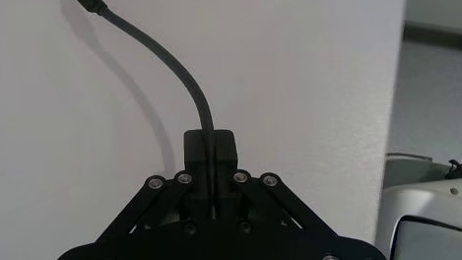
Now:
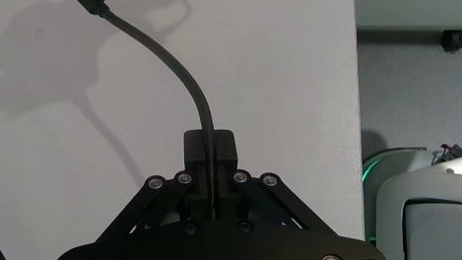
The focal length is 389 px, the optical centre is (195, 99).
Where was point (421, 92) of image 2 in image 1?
[438, 98]
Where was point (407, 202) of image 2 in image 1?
[403, 217]
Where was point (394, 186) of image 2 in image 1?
[392, 198]
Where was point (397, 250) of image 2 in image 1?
out of view
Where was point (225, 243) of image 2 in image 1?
on the gripper
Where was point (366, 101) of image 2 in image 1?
hidden
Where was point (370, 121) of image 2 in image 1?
hidden
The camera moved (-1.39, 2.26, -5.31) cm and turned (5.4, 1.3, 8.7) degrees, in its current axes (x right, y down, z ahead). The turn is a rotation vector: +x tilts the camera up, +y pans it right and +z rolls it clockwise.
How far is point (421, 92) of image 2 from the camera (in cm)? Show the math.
In image 1: (438, 98)
Lens distortion: small
Corrected for the turn = (438, 98) rotated by (-5.4, -1.3, -8.7) degrees = (426, 99)
Parallax in y = 99 - 92 = 7 px, too small to triangulate
Estimated depth ≈ 135.8 cm
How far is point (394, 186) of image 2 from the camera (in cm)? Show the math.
In image 1: (392, 198)
Lens distortion: small
Corrected for the turn = (392, 198) rotated by (-5.4, -1.3, -8.7) degrees = (401, 205)
Parallax in y = 205 - 186 = 19 px
Pixels from centre = 205 - 99 = 106 px
Depth = (focal length · move down - pixels from centre · move ahead) / parallax = (389 · 2.26 - 106 · (-5.31)) / 19 = (879.14 - (-562.86)) / 19 = 1442 / 19 = 75.9 cm
